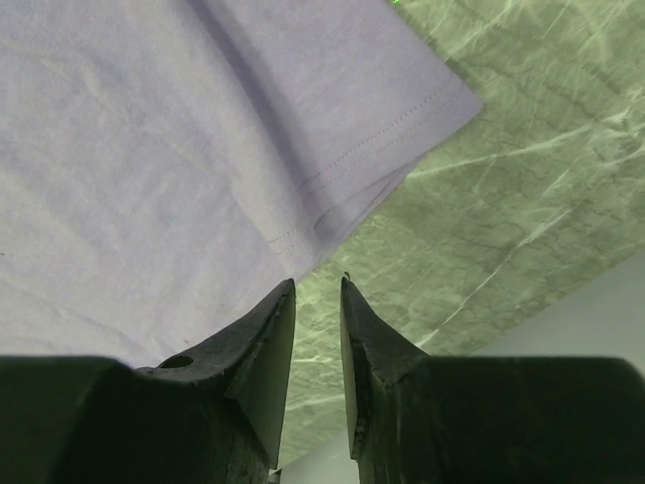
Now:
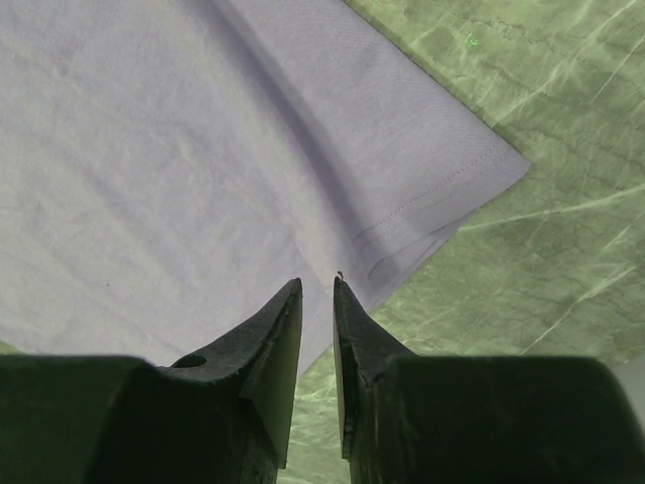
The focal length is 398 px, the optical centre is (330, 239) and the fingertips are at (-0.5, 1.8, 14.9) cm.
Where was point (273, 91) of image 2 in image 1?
[200, 8]
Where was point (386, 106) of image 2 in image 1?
[334, 32]
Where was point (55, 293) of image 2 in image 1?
out of view
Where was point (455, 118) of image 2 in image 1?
[408, 49]
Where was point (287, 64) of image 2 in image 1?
out of view
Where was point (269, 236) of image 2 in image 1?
[202, 188]
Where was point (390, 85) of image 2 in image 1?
[339, 6]
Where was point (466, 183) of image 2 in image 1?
[418, 124]
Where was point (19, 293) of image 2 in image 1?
out of view
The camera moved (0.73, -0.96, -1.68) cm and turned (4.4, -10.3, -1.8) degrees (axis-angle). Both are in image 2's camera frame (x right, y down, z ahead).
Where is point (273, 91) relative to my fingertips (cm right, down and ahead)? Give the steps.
In image 1: (200, 8)
Lens distortion: small
With the camera's turn undone = (200, 8) rotated by (-4.4, 10.3, 1.8) degrees = (285, 52)
Disparity in y = 52 - 91 = -39 px
Pixels from centre = 52 - 239 = -187 px
Depth = (focal length * move down - pixels from centre * move ahead) / disparity = (398 * (-0.96) - (-187) * (-1.68)) / (-39) = (-382.08 - 314.16) / (-39) = -696.24 / (-39) = 17.9 cm
Right of the camera = (x - centre x) * depth / focal length = (273 - 330) * 17.9 / 398 = -2.6 cm
Down from the camera = (y - centre y) * depth / focal length = (91 - 239) * 17.9 / 398 = -6.7 cm
Offset = (right, down, depth) - fingertips = (-2.6, -6.7, 17.9) - (-0.5, 1.8, 14.9) = (-2.1, -8.5, 3.0) cm
Would closing now pinch that exact spot? no
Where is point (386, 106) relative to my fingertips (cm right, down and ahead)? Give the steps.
In image 1: (334, 32)
Lens distortion: small
With the camera's turn undone = (334, 32) rotated by (-4.4, 10.3, 1.8) degrees = (411, 67)
Disparity in y = 67 - 106 = -39 px
Pixels from centre = 67 - 239 = -172 px
Depth = (focal length * move down - pixels from centre * move ahead) / disparity = (398 * (-0.96) - (-172) * (-1.68)) / (-39) = (-382.08 - 288.96) / (-39) = -671.04 / (-39) = 17.2 cm
Right of the camera = (x - centre x) * depth / focal length = (386 - 330) * 17.2 / 398 = 2.4 cm
Down from the camera = (y - centre y) * depth / focal length = (106 - 239) * 17.2 / 398 = -5.7 cm
Offset = (right, down, depth) - fingertips = (2.4, -5.7, 17.2) - (-0.5, 1.8, 14.9) = (2.9, -7.5, 2.3) cm
Would closing now pinch that exact spot? no
